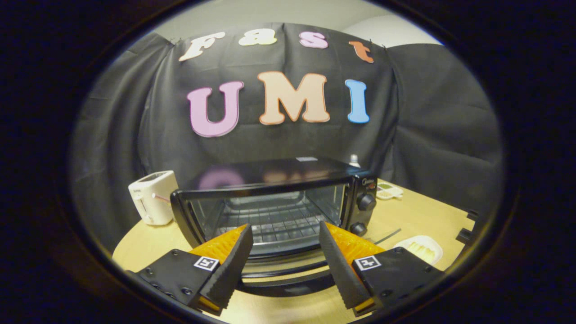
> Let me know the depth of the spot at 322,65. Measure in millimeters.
around 612 mm
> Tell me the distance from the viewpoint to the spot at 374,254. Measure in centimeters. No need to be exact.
around 7 cm
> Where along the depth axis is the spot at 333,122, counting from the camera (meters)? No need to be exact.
around 0.72 m
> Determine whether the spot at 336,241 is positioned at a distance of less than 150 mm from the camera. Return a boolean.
true
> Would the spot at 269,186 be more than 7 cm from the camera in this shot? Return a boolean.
true
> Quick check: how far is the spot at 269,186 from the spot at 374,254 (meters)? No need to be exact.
around 0.14 m
